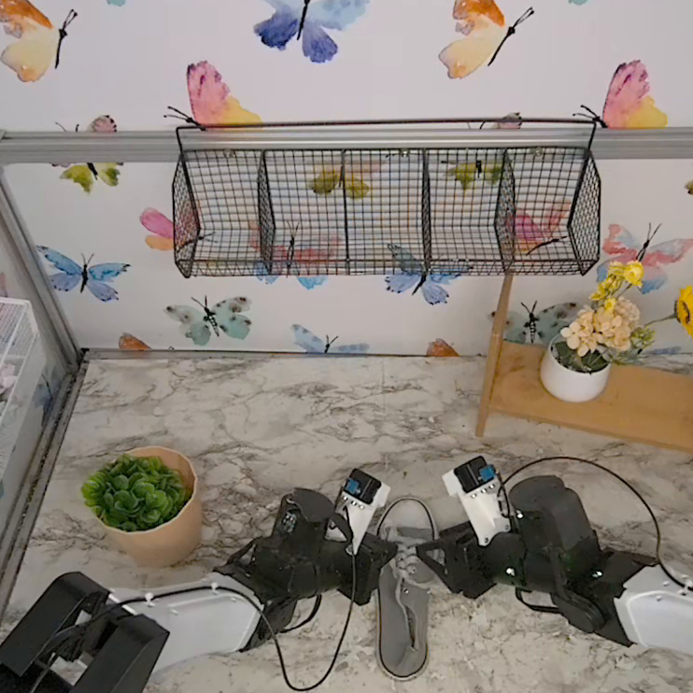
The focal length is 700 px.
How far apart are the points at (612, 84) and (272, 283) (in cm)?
57.6
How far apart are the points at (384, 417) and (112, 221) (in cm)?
51.4
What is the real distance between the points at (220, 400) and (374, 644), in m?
0.50
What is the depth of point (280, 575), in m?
0.73
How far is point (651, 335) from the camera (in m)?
1.01
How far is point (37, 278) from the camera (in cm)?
112.3
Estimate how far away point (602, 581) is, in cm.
65.7
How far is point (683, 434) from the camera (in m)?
1.04
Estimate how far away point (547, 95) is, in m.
0.93
